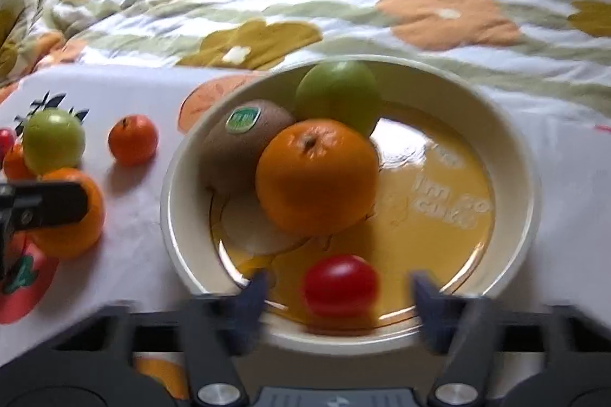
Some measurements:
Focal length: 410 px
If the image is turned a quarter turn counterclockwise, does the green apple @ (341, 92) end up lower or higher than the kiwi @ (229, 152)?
higher

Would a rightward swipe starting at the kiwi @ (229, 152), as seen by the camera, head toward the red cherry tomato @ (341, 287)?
yes

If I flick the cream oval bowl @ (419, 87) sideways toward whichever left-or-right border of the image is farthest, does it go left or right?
left

